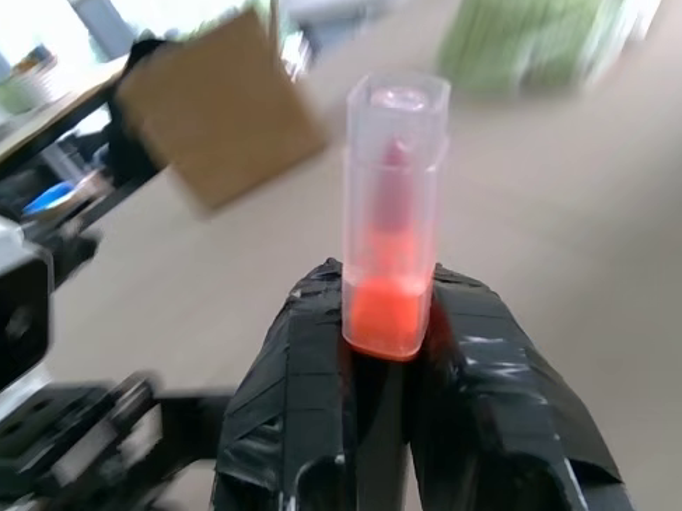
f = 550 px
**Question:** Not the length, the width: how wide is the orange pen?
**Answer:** ~11 mm

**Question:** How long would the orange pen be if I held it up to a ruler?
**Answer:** ~34 mm

